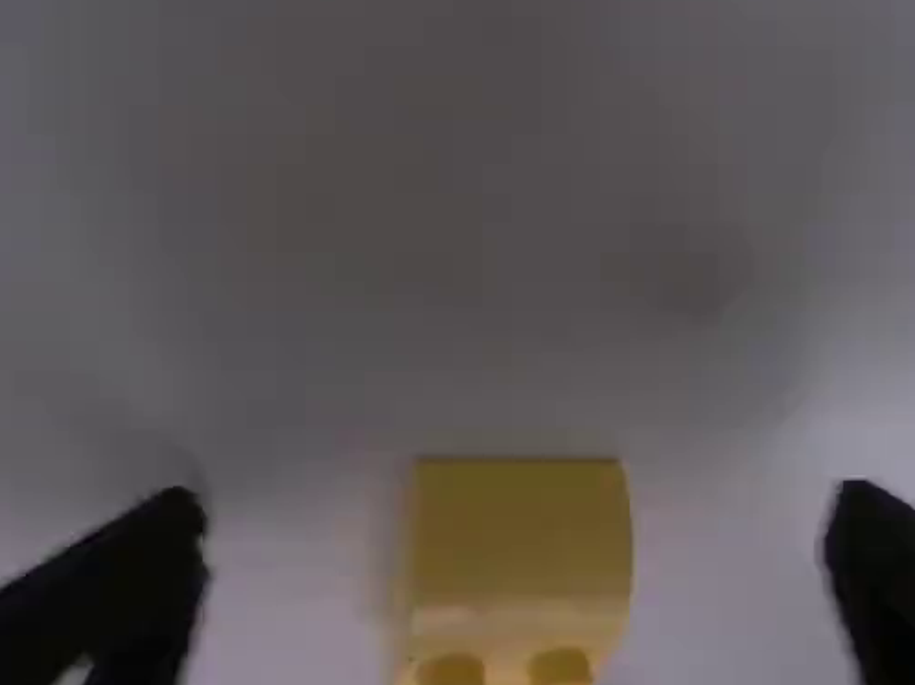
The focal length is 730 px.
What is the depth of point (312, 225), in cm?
7.8
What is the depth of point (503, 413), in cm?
10.3
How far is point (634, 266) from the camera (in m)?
0.089
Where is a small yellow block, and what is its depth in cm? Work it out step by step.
Location: (516, 557)
Edges: (394, 575), (632, 575)
Apparent size = 632 - 394 = 238 px
Real size: about 3.4 cm
Distance = focal length * real size / apparent size = 730 * 3.4 / 238 = 10.4 cm
